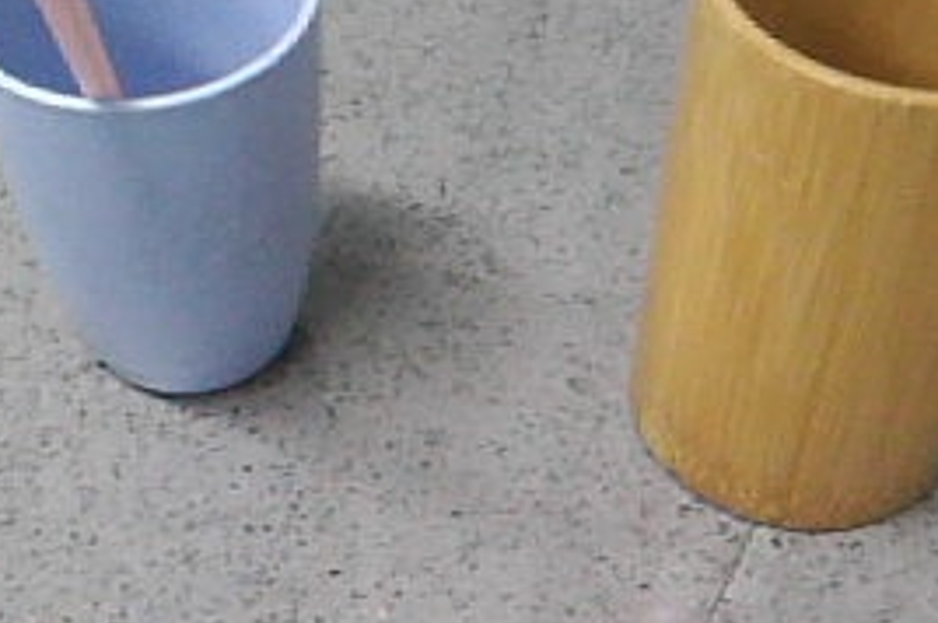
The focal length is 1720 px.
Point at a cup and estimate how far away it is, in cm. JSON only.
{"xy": [166, 204], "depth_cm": 36.2}
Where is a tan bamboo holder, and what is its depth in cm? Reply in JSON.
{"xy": [908, 33], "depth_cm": 37.9}
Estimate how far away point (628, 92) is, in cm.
50.6
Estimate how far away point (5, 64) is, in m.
0.379
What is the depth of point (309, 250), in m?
0.423
